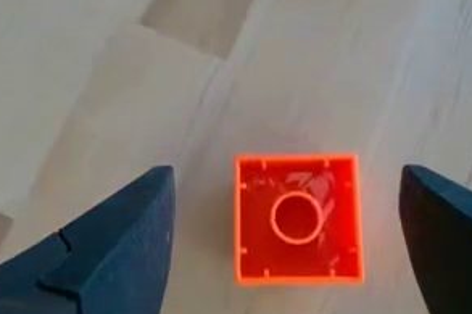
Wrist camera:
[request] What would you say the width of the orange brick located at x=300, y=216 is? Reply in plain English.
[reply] The orange brick located at x=300, y=216 is roughly 0.031 m across.
